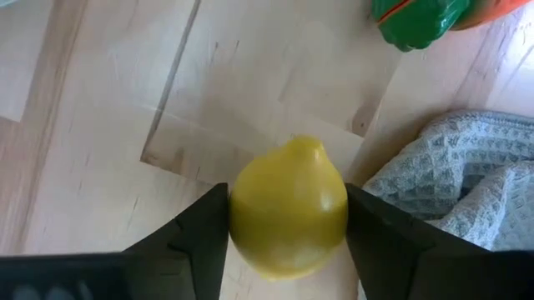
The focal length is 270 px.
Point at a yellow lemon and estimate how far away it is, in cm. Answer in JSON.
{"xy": [287, 218], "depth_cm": 8.9}
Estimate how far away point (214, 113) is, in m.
0.116
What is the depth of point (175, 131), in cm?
11.5
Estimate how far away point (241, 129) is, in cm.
12.0
